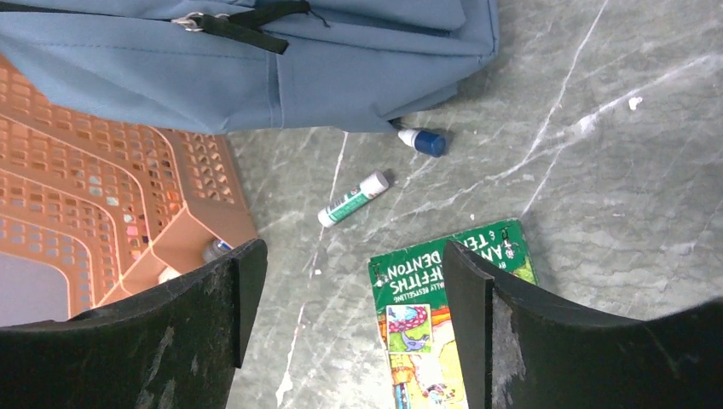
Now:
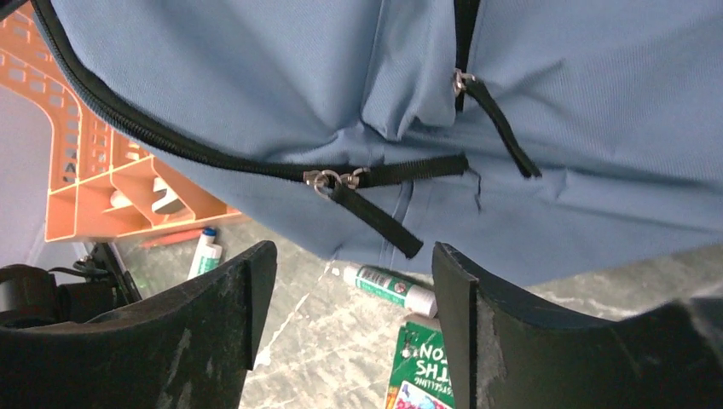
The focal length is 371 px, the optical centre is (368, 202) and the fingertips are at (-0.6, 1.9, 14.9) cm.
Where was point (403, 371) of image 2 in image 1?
[383, 298]
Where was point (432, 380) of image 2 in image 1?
[406, 292]
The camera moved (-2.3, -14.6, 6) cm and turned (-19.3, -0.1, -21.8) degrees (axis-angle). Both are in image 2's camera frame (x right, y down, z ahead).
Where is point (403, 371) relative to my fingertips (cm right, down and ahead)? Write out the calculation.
Match in image 1: (383, 298)
Lens distortion: small
With the camera's turn undone = (383, 298) rotated by (19.3, 0.1, 21.8) degrees = (371, 173)
Disparity in y = 173 - 371 = -198 px
Pixels from centre = 173 - 202 = -29 px
Depth = (focal length × move down - pixels from centre × move ahead) / disparity = (371 × (-14.6) - (-29) × 6) / (-198) = (-5416.6 - (-174)) / (-198) = -5242.6 / (-198) = 26.5 cm
Right of the camera = (x - centre x) × depth / focal length = (403 - 368) × 26.5 / 371 = 2.5 cm
Down from the camera = (y - centre y) × depth / focal length = (371 - 202) × 26.5 / 371 = 12.1 cm
Offset = (right, down, depth) - fingertips = (2.5, 12.1, 26.5) - (-0.6, 1.9, 14.9) = (3.1, 10.2, 11.6) cm
Would the fingertips close on that exact spot? no
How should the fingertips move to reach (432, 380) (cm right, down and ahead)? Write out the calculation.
Match in image 1: (406, 292)
Lens distortion: small
With the camera's turn undone = (406, 292) rotated by (19.3, 0.1, 21.8) degrees = (394, 176)
Disparity in y = 176 - 380 = -204 px
Pixels from centre = 176 - 202 = -26 px
Depth = (focal length × move down - pixels from centre × move ahead) / disparity = (371 × (-14.6) - (-26) × 6) / (-204) = (-5416.6 - (-156)) / (-204) = -5260.6 / (-204) = 25.8 cm
Right of the camera = (x - centre x) × depth / focal length = (432 - 368) × 25.8 / 371 = 4.5 cm
Down from the camera = (y - centre y) × depth / focal length = (380 - 202) × 25.8 / 371 = 12.4 cm
Offset = (right, down, depth) - fingertips = (4.5, 12.4, 25.8) - (-0.6, 1.9, 14.9) = (5.1, 10.5, 10.9) cm
Would the fingertips close on that exact spot? no
